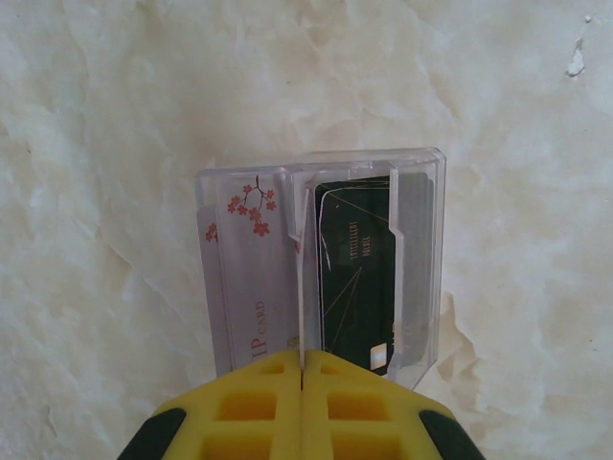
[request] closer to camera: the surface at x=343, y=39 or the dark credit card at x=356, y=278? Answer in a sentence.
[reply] Measured from the camera, the closer of the surface at x=343, y=39 and the dark credit card at x=356, y=278 is the dark credit card at x=356, y=278.
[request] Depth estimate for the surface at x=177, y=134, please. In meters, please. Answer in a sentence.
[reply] In camera coordinates, the surface at x=177, y=134 has a depth of 0.199 m.
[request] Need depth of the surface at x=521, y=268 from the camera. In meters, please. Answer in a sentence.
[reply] In camera coordinates, the surface at x=521, y=268 has a depth of 0.164 m.
